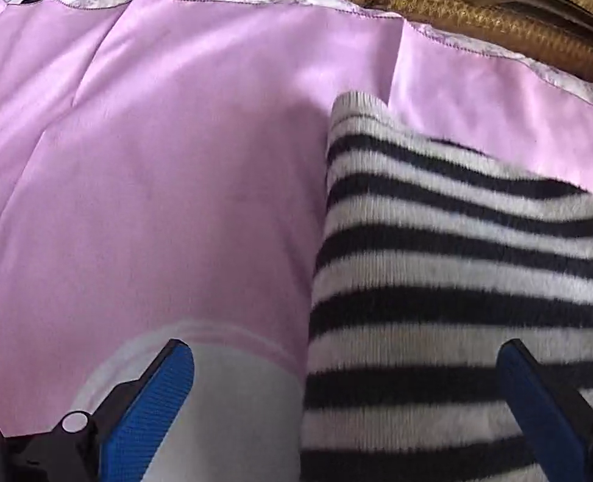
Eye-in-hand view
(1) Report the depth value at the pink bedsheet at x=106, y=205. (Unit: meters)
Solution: 0.209 m.
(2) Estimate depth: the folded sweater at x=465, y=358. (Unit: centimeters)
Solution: 11.9 cm.
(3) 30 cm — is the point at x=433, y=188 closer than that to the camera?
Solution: Yes.
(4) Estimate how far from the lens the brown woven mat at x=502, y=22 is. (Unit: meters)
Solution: 0.345 m.
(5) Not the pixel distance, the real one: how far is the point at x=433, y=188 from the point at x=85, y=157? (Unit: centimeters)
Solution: 21.9 cm.
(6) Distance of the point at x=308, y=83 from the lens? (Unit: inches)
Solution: 9.5 in.
